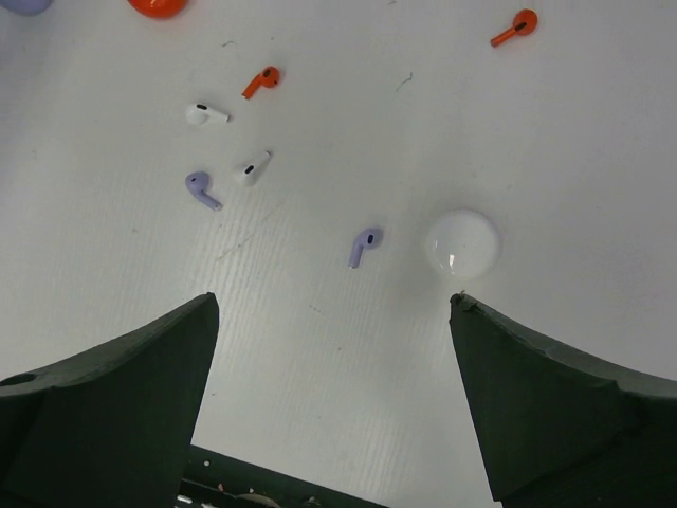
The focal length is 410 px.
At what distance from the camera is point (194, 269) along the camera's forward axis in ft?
1.037

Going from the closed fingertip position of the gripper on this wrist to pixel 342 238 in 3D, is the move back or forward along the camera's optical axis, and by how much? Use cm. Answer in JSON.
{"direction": "forward", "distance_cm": 15.5}

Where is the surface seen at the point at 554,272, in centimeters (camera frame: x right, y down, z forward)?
(15.3, 1.2, 29.0)

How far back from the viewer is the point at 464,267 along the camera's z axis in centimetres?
28.0

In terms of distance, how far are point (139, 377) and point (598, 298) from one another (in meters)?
0.301

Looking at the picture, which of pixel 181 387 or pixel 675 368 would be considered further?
pixel 675 368

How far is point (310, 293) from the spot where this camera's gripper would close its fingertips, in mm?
160

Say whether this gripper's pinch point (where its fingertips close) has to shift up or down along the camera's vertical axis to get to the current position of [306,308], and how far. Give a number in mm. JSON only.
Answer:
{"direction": "down", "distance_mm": 23}

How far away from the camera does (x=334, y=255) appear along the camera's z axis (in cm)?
30.5

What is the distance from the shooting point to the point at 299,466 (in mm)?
314

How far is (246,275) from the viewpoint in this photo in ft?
1.024

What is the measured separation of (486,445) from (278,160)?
24.3 centimetres

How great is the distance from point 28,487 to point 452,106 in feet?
0.985

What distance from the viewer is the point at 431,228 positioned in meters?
0.295

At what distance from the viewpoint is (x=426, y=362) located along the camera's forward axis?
301mm

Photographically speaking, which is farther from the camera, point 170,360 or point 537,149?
point 537,149

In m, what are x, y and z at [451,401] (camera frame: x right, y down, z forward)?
(0.082, 0.107, 0.301)

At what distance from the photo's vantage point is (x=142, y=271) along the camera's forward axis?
0.320m

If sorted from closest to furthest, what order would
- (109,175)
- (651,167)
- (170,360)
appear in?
(170,360) → (651,167) → (109,175)

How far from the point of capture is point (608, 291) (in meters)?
0.287

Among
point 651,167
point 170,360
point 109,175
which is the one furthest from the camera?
point 109,175

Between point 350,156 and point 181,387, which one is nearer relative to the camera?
point 181,387

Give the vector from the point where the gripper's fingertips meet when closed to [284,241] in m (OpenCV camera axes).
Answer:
(-0.039, -0.027, 0.159)

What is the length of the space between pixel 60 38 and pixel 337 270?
28.3 cm

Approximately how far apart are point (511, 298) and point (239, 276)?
0.200 metres

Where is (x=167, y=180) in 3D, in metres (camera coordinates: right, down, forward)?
(-0.131, -0.057, 0.316)

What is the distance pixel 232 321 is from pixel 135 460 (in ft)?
0.751
